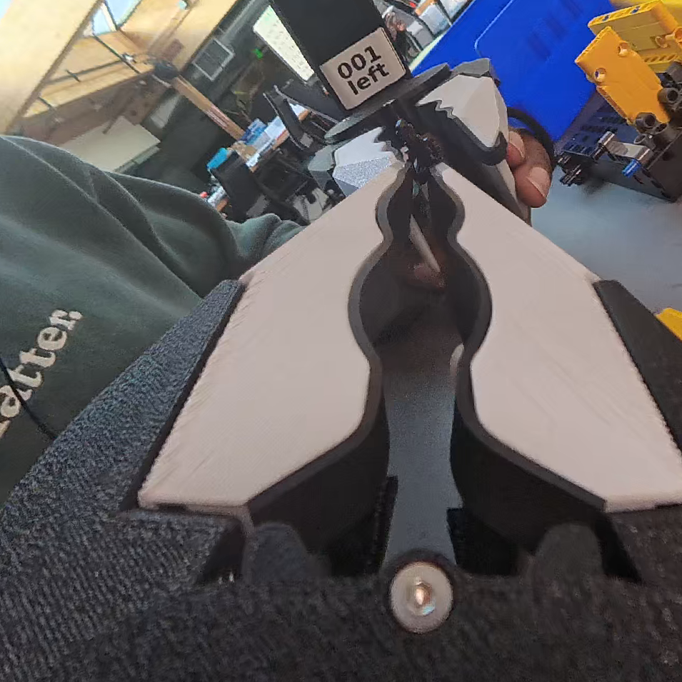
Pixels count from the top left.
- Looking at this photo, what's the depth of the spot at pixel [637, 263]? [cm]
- Estimated at 25 cm.
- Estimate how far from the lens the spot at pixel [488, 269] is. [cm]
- Its depth is about 9 cm.
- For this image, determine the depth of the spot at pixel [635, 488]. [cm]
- 7 cm.
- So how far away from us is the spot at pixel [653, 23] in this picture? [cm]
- About 24 cm.
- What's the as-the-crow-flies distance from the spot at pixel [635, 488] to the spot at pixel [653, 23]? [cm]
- About 27 cm, straight-line.
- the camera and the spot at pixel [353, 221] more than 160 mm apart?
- No
